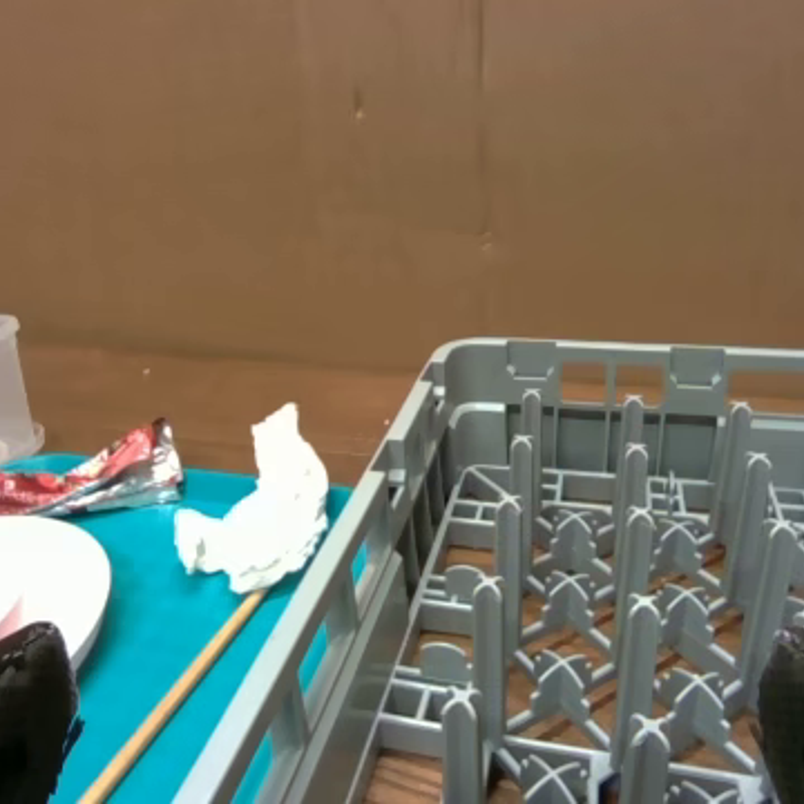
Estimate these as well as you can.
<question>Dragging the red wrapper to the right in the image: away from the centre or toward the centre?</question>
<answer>Toward the centre</answer>
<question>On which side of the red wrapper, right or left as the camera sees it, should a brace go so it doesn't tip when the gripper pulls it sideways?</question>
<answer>Right</answer>
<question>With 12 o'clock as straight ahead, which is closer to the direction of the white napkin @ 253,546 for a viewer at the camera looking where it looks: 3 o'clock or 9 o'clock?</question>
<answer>9 o'clock</answer>
